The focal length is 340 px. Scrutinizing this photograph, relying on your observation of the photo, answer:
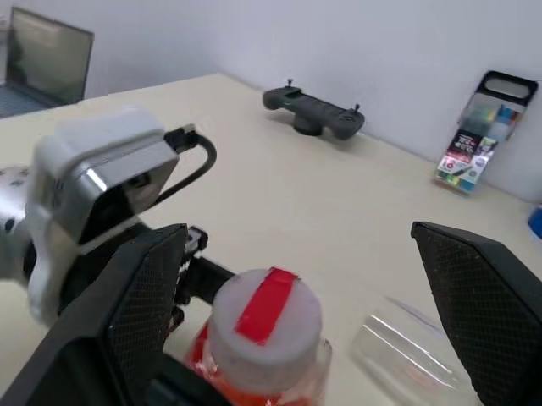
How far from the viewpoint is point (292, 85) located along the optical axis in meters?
0.781

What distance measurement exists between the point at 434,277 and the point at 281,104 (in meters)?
0.631

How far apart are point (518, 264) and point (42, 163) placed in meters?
0.148

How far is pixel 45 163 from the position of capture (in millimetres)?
120

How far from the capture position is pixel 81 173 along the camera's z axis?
11.9cm

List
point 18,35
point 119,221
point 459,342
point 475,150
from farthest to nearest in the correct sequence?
point 18,35 > point 475,150 > point 119,221 > point 459,342

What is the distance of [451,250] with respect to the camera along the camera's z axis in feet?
0.271

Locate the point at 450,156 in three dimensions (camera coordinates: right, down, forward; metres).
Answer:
(0.317, -0.082, 0.576)

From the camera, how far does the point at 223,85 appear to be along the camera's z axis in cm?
84.6

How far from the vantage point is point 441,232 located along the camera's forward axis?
0.089m

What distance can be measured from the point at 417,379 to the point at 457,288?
26.4 cm

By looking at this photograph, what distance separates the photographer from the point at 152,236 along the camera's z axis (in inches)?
3.43

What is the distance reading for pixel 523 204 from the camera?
589 mm

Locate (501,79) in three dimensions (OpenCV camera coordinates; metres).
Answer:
(0.390, -0.208, 0.551)

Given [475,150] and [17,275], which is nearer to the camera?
[17,275]

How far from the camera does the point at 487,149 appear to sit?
55.0cm

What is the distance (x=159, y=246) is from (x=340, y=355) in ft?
0.881

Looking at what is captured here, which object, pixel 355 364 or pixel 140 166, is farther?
pixel 355 364

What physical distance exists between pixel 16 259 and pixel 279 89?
2.048 ft

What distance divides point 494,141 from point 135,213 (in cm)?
59.6

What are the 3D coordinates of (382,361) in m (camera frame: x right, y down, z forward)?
(0.104, 0.143, 0.300)

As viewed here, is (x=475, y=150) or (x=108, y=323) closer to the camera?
(x=108, y=323)

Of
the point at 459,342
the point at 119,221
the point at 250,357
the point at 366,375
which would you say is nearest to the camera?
the point at 459,342
